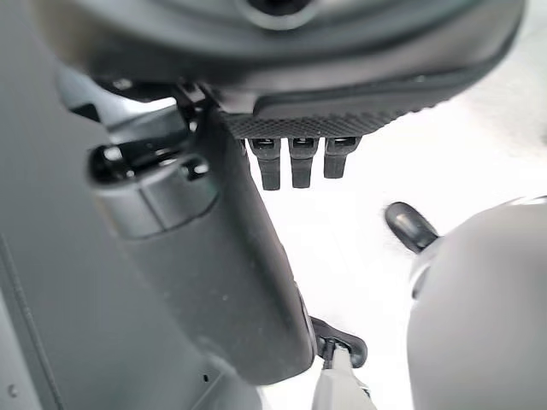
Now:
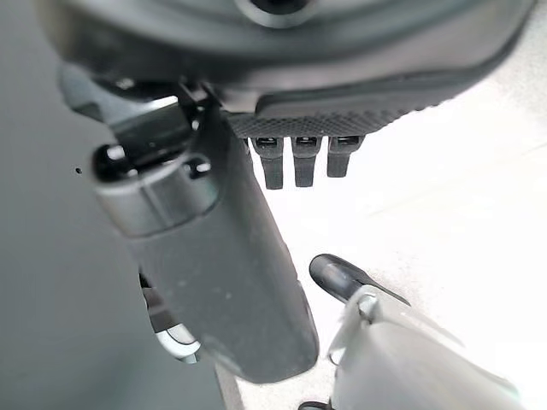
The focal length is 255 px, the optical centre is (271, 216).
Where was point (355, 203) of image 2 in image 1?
hidden
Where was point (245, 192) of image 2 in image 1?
on the gripper
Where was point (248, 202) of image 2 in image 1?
on the gripper
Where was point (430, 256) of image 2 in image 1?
[365, 188]
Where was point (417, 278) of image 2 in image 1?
[358, 206]
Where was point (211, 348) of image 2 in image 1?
on the gripper
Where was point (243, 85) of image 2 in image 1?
on the gripper
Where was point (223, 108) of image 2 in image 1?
on the gripper
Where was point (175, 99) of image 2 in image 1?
on the gripper
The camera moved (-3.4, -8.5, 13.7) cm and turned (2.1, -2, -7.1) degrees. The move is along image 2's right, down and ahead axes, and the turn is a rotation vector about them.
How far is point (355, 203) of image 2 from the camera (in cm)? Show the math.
Match in image 1: hidden, so can't triangulate
Estimated depth ≈ 48.6 cm
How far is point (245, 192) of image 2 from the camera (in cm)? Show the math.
Match in image 1: it moves with the camera, so can't triangulate
Estimated depth ≈ 6.8 cm
